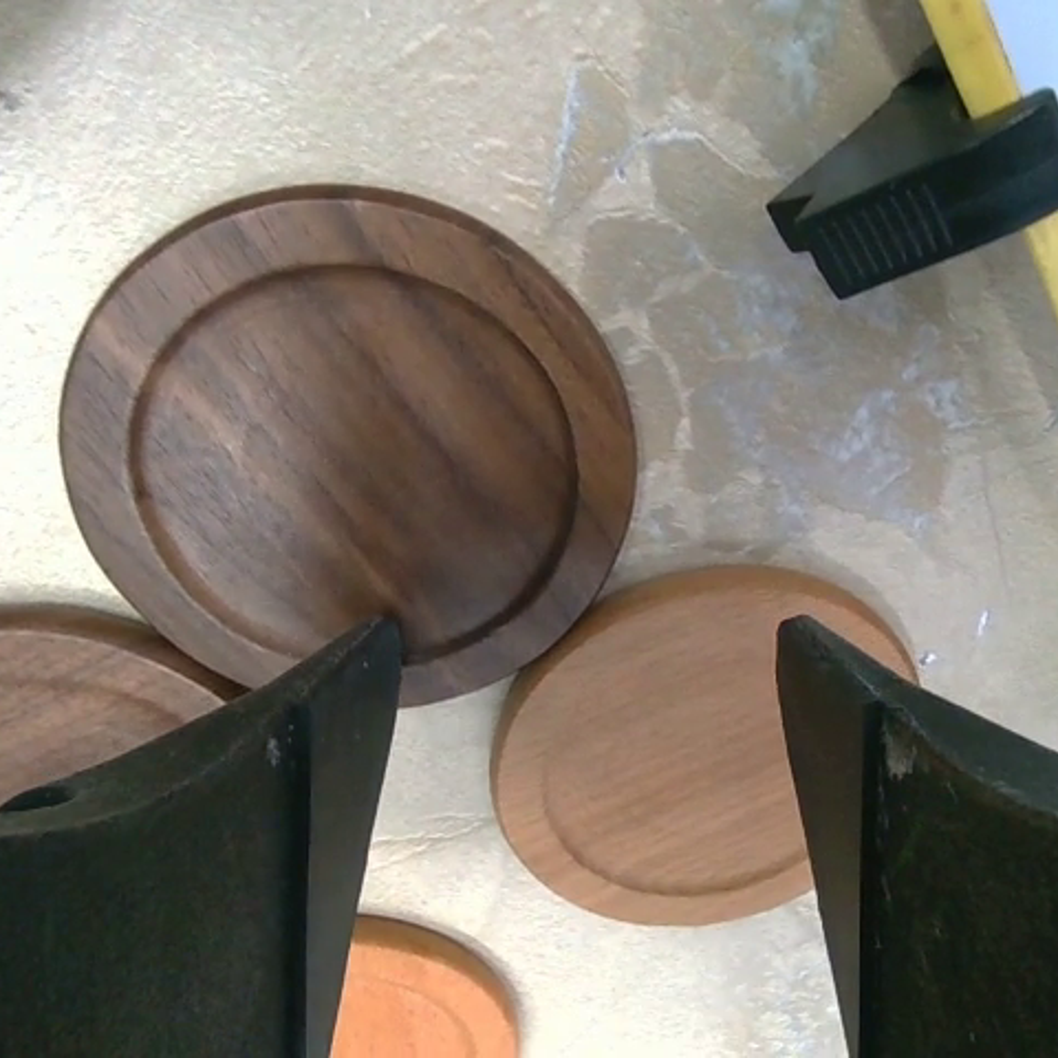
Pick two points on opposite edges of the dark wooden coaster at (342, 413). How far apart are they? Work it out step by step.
True size ≈ 8.9 cm
Edge pixels: (62, 406), (633, 477)
Size in the image = √((633 - 62)² + (477 - 406)²) = 575 px
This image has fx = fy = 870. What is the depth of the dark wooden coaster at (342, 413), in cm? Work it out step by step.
Depth = focal length × true size / size in the image = 870 × 8.9 / 575 = 13.5 cm
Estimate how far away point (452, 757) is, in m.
0.174
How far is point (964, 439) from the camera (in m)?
0.157
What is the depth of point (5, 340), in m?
0.128
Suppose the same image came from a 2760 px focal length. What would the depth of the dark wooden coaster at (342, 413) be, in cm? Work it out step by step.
Depth = focal length × true size / size in the image = 2760 × 8.9 / 575 = 42.7 cm
